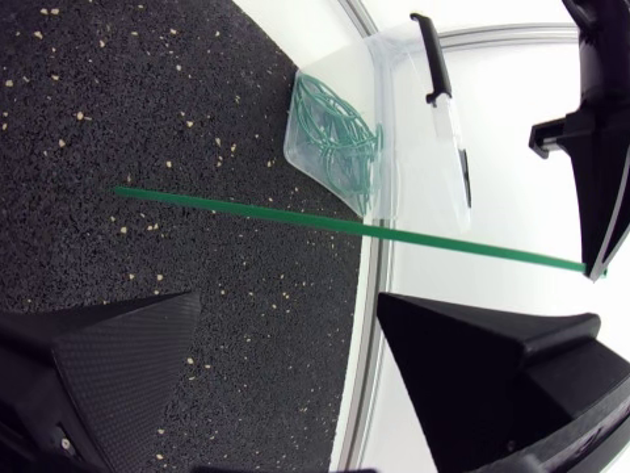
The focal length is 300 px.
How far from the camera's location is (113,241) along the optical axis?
15.6 centimetres

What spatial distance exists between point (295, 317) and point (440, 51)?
30.8 centimetres

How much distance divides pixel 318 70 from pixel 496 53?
0.58 m

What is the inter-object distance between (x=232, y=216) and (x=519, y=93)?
667 mm

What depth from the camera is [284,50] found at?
1.068 ft

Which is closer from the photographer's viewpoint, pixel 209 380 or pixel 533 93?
pixel 209 380

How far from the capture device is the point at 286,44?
1.092 ft

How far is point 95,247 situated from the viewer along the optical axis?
0.478 ft

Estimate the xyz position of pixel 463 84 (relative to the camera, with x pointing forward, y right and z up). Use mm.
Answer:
(580, 362, 352)

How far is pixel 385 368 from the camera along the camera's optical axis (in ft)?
1.75

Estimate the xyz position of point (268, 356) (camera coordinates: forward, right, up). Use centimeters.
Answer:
(28.5, -4.6, -12.3)

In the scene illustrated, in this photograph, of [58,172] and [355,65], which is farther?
[355,65]

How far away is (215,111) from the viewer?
23.0cm

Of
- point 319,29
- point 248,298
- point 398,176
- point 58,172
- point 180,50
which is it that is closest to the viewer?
point 58,172

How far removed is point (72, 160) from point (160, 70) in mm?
99

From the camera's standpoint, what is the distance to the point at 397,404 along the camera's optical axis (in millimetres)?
504

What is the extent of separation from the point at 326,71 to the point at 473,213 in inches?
15.56

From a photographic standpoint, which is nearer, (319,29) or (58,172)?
(58,172)

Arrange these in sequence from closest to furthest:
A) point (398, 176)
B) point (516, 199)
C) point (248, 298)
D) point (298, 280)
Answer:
1. point (248, 298)
2. point (398, 176)
3. point (298, 280)
4. point (516, 199)

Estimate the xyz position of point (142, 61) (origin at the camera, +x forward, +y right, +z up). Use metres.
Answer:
(0.163, -0.124, 0.128)

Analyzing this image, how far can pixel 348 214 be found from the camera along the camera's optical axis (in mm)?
451

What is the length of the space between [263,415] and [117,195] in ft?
0.84

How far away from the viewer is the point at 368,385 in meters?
0.50
